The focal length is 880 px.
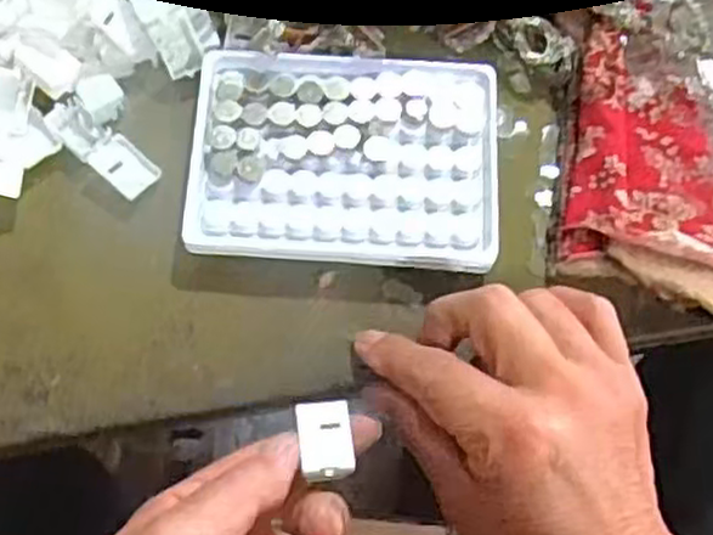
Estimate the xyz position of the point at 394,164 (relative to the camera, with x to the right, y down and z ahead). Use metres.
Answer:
(0.016, -0.044, 0.376)

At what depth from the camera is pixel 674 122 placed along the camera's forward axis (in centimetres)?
38.7

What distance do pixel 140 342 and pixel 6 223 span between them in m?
0.080

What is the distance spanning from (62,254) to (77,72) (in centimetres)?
8.0

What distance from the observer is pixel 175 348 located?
1.173ft

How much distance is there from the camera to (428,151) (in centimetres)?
37.8

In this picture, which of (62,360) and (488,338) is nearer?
(488,338)

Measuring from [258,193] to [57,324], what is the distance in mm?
98

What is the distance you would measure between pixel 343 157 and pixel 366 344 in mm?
81

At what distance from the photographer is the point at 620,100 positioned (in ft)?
1.277

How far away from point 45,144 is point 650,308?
10.60 inches

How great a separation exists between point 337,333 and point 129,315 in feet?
0.283

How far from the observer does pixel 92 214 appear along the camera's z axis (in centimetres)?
37.7

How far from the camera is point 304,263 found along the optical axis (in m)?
0.370

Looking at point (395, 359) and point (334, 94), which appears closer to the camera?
point (395, 359)

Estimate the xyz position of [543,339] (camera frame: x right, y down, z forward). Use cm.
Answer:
(6.7, 2.6, 31.7)

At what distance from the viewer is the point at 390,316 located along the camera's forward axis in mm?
368

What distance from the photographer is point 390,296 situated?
14.57 inches

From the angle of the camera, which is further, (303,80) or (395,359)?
(303,80)

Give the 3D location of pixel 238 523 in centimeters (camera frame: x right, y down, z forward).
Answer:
(-3.9, 8.4, 28.8)

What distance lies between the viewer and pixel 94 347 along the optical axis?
0.356m
